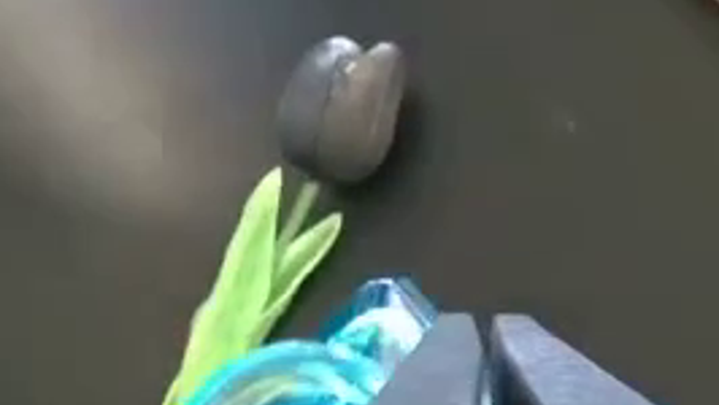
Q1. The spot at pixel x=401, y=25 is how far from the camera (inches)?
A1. 12.0 inches

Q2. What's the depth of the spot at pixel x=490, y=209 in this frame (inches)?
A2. 10.9 inches

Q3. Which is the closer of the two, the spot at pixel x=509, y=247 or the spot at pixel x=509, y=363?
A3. the spot at pixel x=509, y=363

